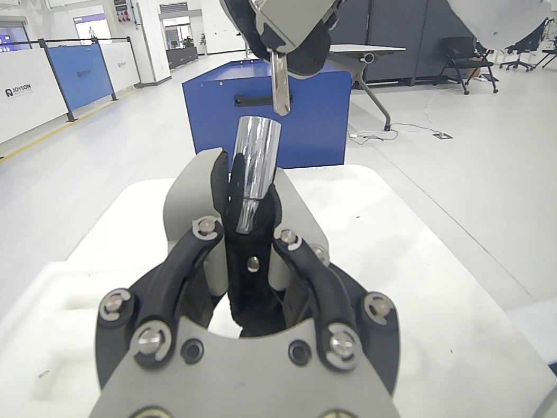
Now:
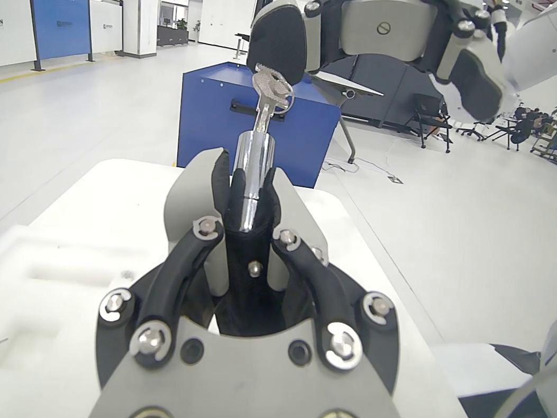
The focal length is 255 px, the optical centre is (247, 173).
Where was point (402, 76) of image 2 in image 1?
[424, 24]
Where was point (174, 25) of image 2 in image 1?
[182, 45]
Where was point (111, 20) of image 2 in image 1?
[124, 57]
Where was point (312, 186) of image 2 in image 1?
[341, 163]
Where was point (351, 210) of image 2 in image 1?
[399, 180]
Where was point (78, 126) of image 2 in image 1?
[115, 162]
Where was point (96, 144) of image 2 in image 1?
[134, 174]
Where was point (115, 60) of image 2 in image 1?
[135, 93]
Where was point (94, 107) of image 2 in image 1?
[126, 140]
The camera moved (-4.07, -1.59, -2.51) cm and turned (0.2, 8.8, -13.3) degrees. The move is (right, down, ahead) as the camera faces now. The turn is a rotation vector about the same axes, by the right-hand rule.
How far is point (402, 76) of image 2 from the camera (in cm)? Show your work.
Match in image 1: (424, 24)
Lens distortion: too large to triangulate
Depth ~ 406.7 cm
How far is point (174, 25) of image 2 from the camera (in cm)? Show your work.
Match in image 1: (182, 45)
Lens distortion: small
With the camera's turn undone = (182, 45) rotated by (-0.2, -8.8, 13.3) degrees = (172, 24)
Parallax in x = 172 - 174 = -2 px, too small to triangulate
Depth ~ 657.3 cm
